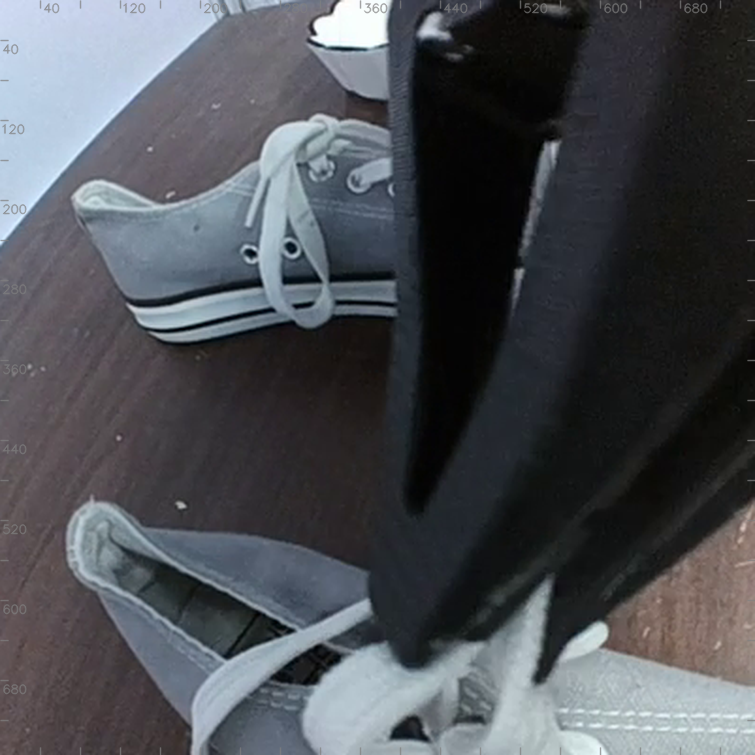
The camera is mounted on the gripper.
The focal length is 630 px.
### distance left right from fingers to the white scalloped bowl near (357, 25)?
5.7 centimetres to the left

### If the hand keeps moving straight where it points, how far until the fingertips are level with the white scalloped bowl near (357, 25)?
about 39.3 centimetres

